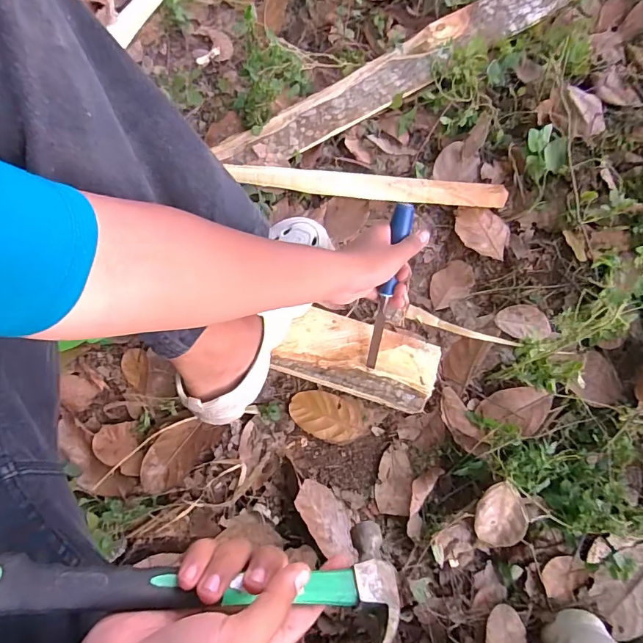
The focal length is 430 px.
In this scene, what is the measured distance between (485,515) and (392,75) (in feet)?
2.293

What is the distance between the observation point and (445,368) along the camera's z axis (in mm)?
617

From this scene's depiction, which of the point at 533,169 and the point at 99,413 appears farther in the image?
the point at 533,169

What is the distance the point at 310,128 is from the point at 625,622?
812mm

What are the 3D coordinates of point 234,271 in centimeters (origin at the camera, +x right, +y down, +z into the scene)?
(-6.9, -4.0, 33.7)

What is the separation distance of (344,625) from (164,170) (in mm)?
548

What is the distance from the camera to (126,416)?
1.974 feet

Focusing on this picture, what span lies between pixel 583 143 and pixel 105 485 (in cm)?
87.1

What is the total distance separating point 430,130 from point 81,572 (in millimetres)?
758

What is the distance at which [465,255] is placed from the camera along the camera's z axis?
0.685 meters

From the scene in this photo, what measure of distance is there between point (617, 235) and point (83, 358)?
2.608 feet

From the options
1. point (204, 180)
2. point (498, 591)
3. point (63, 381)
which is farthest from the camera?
point (63, 381)

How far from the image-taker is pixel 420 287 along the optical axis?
0.670 meters

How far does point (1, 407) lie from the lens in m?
0.313

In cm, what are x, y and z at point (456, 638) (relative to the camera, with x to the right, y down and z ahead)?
(16.1, 37.8, 50.8)

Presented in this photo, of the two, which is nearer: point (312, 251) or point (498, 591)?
point (312, 251)

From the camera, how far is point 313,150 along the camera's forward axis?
729mm

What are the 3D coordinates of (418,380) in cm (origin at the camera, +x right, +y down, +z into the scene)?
(12.4, 7.6, 55.1)

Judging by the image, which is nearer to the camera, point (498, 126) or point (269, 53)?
point (269, 53)

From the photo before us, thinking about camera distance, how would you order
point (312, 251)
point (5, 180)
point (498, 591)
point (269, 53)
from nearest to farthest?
point (5, 180)
point (312, 251)
point (498, 591)
point (269, 53)

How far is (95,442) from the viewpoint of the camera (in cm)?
58.4

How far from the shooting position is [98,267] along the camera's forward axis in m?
0.254

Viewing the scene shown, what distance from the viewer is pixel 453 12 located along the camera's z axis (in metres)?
0.766
